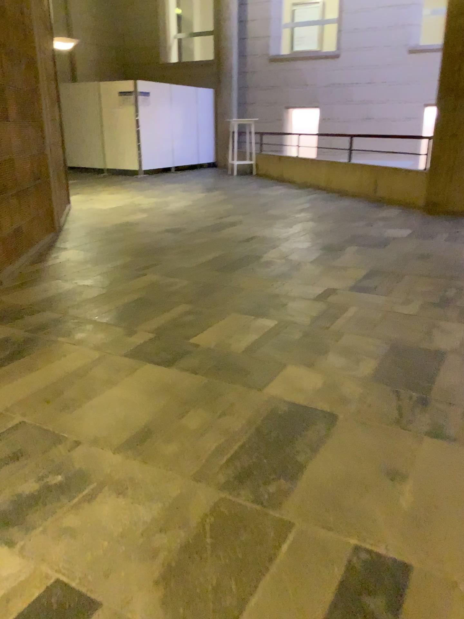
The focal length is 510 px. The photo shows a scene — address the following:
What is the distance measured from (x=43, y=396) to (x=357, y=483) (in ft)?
4.19

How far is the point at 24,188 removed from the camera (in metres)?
4.05

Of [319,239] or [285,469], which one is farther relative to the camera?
[319,239]

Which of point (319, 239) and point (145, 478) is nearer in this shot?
point (145, 478)

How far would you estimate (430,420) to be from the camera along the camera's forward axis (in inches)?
75.0

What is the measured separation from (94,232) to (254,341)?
2.92 metres

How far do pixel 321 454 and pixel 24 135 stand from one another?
137 inches

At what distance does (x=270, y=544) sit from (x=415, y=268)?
9.86ft

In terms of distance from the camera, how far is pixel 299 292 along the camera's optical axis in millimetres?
3354

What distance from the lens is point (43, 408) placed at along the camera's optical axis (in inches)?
78.9

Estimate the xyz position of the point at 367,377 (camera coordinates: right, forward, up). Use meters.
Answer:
(0.59, 2.23, -0.32)

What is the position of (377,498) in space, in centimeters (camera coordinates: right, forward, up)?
(43, 150, -57)

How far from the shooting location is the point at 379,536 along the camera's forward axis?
4.47 ft

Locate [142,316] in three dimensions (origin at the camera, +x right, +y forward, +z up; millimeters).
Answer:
(-509, 2951, -81)

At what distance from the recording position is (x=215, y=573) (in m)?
1.26

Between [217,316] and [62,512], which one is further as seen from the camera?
[217,316]

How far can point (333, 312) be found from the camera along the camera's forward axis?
3.01 meters

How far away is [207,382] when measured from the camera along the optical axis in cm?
220

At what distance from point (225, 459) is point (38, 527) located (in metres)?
0.59

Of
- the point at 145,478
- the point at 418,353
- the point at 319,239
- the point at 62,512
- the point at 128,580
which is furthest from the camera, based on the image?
the point at 319,239

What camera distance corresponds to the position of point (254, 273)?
3797mm

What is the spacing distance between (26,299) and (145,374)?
138cm

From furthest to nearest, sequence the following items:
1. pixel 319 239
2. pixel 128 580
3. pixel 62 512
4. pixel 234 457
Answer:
1. pixel 319 239
2. pixel 234 457
3. pixel 62 512
4. pixel 128 580
